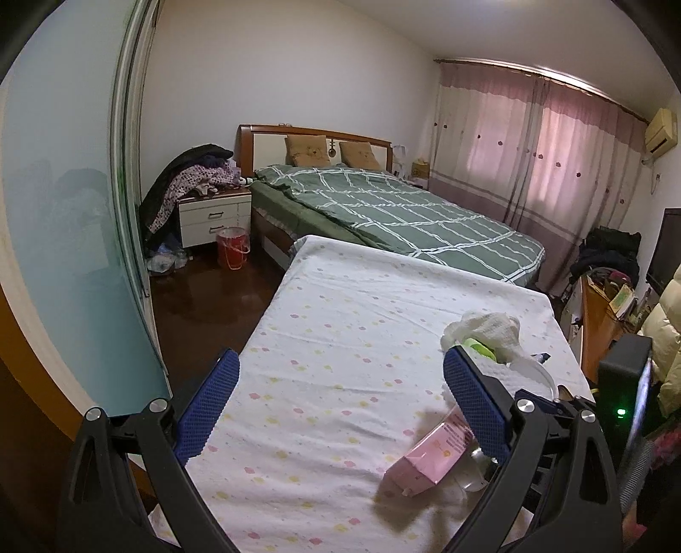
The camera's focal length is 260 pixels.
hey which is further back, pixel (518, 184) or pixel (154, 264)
pixel (518, 184)
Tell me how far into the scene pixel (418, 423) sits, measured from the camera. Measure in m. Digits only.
0.25
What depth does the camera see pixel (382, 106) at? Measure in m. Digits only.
2.63
